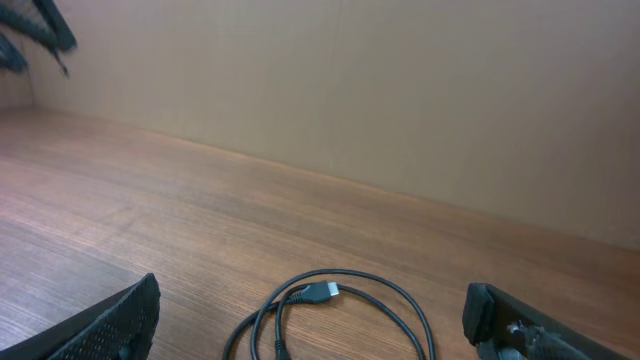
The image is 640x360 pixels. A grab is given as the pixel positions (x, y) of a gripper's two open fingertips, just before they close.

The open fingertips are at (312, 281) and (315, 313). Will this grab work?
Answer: Yes

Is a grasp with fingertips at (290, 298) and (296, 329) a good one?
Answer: No

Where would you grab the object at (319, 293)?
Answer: [[314, 278], [322, 317]]

